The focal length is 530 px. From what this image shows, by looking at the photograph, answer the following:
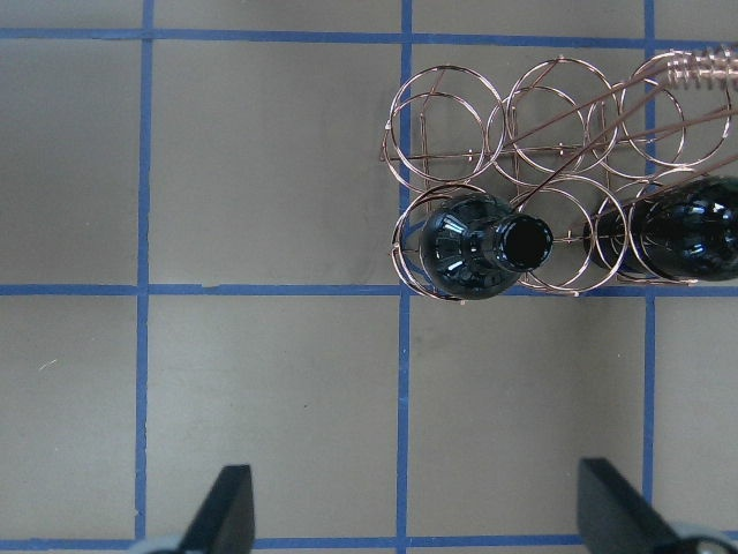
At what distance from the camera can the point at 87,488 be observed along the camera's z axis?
494 mm

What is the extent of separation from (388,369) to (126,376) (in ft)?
0.801

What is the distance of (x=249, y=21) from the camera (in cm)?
50.0

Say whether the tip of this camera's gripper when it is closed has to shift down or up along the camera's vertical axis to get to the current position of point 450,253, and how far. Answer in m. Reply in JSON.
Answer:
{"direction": "up", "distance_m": 0.073}

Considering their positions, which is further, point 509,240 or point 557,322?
point 557,322

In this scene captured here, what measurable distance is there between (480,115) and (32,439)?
1.700 feet

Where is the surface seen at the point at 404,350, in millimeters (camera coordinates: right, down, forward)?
(27, 73, 506)

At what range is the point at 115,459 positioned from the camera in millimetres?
495

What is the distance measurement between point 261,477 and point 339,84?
0.377 metres

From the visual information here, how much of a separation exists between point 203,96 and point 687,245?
422 mm

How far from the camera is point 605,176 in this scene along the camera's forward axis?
0.514m

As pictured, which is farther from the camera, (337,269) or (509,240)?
(337,269)

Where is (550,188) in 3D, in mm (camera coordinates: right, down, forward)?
(163, -79, 497)

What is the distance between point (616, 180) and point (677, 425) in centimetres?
24.5

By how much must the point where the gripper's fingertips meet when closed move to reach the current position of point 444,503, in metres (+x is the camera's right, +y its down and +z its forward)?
(0.055, 0.159, 0.348)

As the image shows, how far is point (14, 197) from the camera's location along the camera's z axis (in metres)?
0.491

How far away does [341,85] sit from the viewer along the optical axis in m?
0.503

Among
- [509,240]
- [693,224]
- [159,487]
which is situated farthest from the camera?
[159,487]

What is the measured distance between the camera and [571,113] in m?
0.513

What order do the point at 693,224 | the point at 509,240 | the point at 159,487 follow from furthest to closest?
1. the point at 159,487
2. the point at 693,224
3. the point at 509,240

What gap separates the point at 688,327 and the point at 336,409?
13.81 inches

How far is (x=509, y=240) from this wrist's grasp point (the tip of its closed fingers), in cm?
13.0

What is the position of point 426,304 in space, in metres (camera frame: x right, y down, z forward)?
(0.048, 0.029, 0.507)

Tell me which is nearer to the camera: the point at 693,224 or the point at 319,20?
the point at 693,224

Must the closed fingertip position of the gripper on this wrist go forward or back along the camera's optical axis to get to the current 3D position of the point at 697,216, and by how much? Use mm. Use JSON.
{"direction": "forward", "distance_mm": 192}

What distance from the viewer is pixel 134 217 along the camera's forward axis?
0.496m

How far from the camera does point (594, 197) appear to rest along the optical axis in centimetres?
51.3
